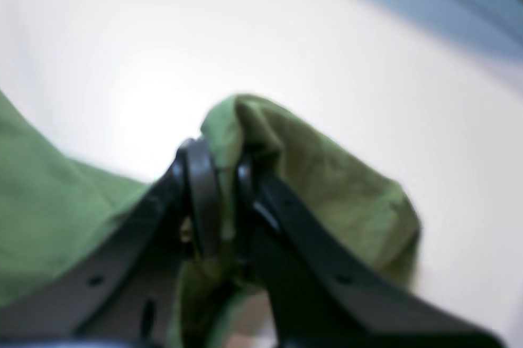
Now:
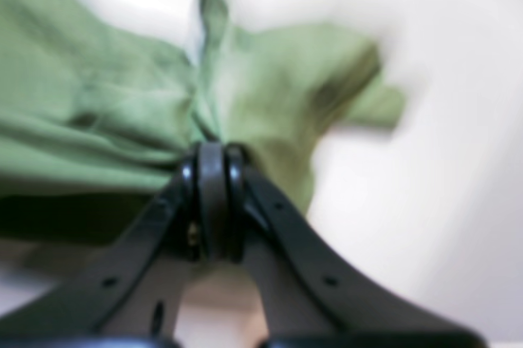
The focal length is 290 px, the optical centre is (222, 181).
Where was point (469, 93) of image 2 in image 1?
[460, 254]
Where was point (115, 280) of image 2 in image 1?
on the gripper
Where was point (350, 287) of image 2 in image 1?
on the gripper
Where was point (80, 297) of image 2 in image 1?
on the gripper
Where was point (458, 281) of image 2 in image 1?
out of view
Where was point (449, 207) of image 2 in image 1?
out of view
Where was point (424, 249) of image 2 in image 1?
out of view
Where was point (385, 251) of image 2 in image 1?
out of view
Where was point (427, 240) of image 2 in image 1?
out of view
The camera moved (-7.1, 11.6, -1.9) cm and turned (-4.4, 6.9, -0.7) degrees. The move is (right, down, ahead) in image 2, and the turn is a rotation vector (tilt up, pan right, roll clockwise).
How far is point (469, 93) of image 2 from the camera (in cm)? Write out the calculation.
Match in image 1: (460, 254)
Lens distortion: small
Without the rotation = (460, 254) rotated by (4.4, -6.9, 0.7) degrees = (403, 228)
Disparity in y = 228 - 93 = 135 px
Pixels from centre = 228 - 181 = 47 px
Depth = (focal length * move down - pixels from centre * move ahead) / disparity = (290 * 11.6 - 47 * (-1.9)) / 135 = (3364 - (-89.3)) / 135 = 3453.3 / 135 = 25.6 cm
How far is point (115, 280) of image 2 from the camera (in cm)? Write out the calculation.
Match in image 1: it moves with the camera, so can't triangulate
Depth by eye ~ 5.6 cm
